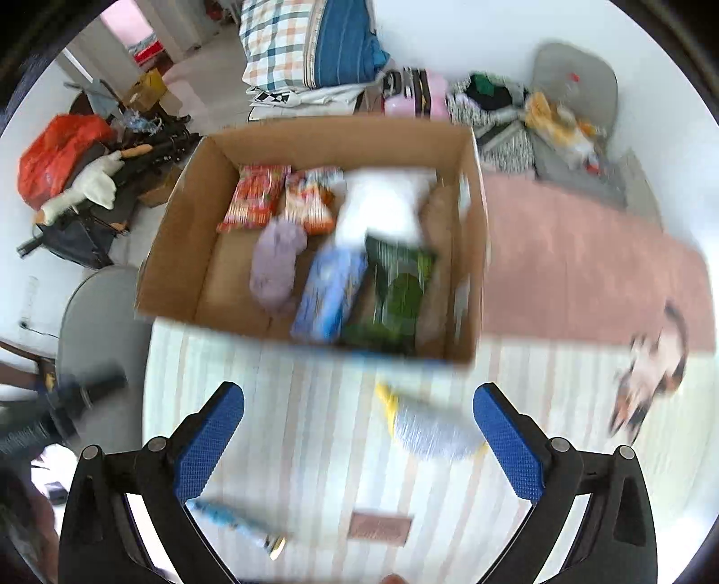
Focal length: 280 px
**From this vantage point, how far off is the spot at 317,120, in centimetres?**
Around 26.7 cm.

**Which sits in front relative to the camera, the spot at 160,404 or the spot at 517,156?**
The spot at 160,404.

**What's the straight distance from the spot at 317,120 over to the spot at 468,158, in centimetres?**
Around 17.5 cm.

**Estimate the true distance between the spot at 418,101 and the spot at 517,156. (in centimetres)**
Around 37.1 cm.

